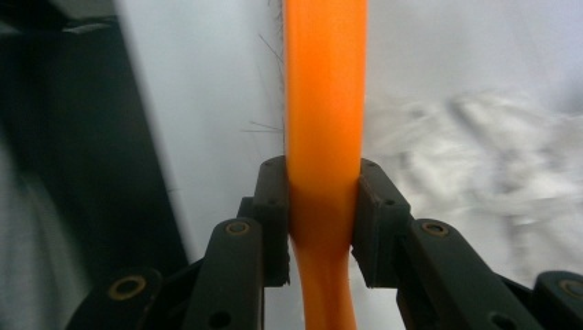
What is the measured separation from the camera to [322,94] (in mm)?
81

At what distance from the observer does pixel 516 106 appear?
147mm

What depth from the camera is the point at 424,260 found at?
0.06m

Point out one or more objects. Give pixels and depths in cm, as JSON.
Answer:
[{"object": "grey-bristled brush", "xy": [325, 138], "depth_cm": 8.4}]

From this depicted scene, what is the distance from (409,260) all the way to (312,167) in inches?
1.37

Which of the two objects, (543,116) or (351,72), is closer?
(351,72)

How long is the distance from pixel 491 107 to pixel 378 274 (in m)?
0.12

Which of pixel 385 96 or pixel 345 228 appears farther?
pixel 385 96

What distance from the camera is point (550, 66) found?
5.72 inches

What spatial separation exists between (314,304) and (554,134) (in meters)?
0.14

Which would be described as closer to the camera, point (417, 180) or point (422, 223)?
point (422, 223)

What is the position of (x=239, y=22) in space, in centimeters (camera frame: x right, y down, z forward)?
(-2.9, -8.0, 16.8)

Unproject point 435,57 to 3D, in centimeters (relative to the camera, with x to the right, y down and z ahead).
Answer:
(7.5, -5.6, 15.4)

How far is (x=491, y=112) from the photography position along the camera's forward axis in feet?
0.49

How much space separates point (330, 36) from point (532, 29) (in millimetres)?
134

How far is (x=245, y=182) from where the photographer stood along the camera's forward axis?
167 mm

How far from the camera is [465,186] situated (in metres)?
0.15

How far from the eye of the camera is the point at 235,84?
0.17 meters
